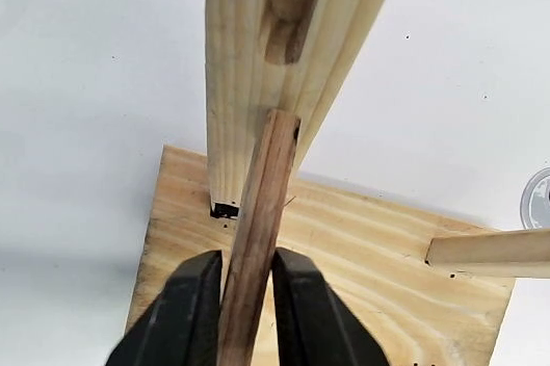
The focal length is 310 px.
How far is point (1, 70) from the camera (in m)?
0.18
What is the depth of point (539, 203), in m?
0.24
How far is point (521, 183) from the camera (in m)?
0.24
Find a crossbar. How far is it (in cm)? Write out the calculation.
Pixel: (259, 187)
Opposite edges: (227, 275), (266, 282)
Size in pixels = sqrt((266 - 227)^2 + (282 - 275)^2) = 40 px
True size ≈ 1.1 cm
Distance = focal length * true size / size in pixels = 310 * 1.1 / 40 = 8.5 cm
